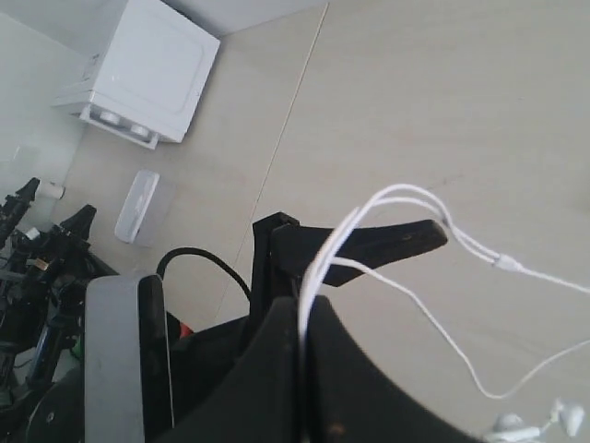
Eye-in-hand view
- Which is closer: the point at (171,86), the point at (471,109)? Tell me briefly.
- That would be the point at (471,109).
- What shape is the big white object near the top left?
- It is boxy, with flat sides and fairly square corners.
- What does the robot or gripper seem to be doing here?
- Handling a white cable
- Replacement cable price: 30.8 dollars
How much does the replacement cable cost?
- The replacement cable costs 30.8 dollars.
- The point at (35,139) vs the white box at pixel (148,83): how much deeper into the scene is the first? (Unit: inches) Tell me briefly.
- My estimate is 31.1 inches.
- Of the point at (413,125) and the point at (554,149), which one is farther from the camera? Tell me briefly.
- I'd go with the point at (413,125).
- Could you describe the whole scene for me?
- A black gripper is seen close up against a pale, beige surface, with a white cable looping across the view. A white box-like object sits near the top left, with a smaller whitish item below it. Some dark mechanical-looking parts are visible along the left edge.
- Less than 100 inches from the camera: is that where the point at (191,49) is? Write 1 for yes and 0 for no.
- 1
